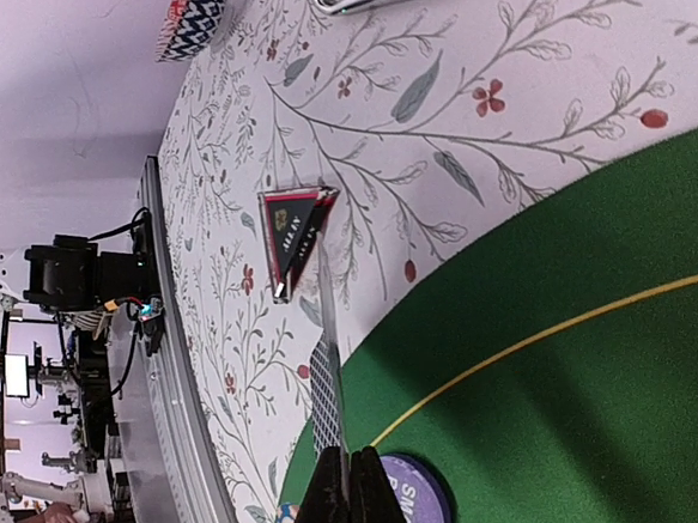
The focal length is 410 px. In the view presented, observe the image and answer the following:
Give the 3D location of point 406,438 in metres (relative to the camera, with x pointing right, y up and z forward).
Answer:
(0.021, -0.065, 0.140)

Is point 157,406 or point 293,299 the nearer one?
point 293,299

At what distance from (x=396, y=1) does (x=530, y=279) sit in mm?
143

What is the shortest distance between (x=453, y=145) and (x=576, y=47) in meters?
0.056

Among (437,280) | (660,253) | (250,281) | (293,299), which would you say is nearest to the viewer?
(660,253)

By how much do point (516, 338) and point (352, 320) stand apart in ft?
0.255

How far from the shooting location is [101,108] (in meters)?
0.491

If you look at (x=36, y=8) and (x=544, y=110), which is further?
(x=36, y=8)

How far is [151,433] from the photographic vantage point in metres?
0.453

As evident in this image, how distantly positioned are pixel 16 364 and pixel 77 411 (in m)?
0.700

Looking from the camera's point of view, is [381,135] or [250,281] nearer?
[381,135]

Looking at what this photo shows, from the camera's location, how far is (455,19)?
139mm

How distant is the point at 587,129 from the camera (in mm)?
100

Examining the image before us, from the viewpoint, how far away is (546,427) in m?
0.101

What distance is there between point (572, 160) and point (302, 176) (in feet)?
0.469

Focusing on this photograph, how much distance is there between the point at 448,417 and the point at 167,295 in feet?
1.162

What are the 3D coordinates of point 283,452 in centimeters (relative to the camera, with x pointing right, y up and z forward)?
(-3.6, -10.7, 20.9)

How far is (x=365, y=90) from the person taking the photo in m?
0.178

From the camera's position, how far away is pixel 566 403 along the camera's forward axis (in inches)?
3.81

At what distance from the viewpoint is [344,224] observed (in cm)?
18.3

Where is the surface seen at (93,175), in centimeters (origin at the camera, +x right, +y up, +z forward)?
(-41.5, 13.9, 56.5)

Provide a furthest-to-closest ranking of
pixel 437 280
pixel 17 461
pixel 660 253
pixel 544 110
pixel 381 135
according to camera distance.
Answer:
pixel 17 461, pixel 381 135, pixel 437 280, pixel 544 110, pixel 660 253

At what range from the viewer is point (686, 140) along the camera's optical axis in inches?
2.97
